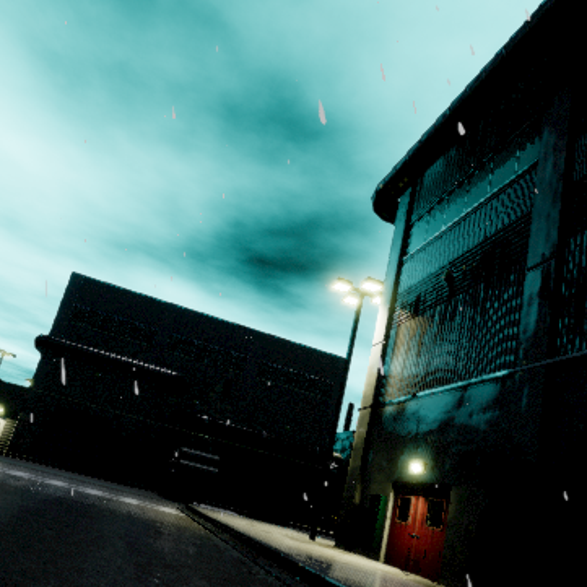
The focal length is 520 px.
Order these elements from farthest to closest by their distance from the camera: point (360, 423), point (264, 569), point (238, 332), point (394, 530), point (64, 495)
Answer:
1. point (238, 332)
2. point (360, 423)
3. point (394, 530)
4. point (64, 495)
5. point (264, 569)

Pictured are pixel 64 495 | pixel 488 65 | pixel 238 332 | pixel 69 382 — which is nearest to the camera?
pixel 64 495

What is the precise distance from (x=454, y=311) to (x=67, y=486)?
560 inches

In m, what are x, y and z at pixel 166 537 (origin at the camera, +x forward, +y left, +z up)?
(9.51, 2.48, -4.79)

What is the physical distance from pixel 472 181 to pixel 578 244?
6.48 meters

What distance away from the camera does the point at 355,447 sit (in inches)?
719

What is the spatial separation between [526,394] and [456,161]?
10385mm

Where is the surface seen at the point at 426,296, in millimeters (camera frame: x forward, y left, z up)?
(17689, -4358, -229)

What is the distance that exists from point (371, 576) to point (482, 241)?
1004 cm

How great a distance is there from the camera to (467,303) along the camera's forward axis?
15.2 m

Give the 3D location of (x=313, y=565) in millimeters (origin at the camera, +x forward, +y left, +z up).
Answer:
(8576, -337, -4744)

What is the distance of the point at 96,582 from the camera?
4400 mm

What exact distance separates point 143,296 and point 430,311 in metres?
31.2

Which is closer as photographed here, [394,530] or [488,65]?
[394,530]

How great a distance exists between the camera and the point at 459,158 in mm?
19088

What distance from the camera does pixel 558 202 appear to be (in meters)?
12.7

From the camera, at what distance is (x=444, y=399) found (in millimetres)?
14489

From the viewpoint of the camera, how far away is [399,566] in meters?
13.8

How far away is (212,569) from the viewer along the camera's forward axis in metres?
6.92

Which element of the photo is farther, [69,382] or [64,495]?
[69,382]

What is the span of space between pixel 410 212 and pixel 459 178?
3083 mm

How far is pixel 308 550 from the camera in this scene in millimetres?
11993

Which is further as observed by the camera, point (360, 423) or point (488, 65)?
point (360, 423)
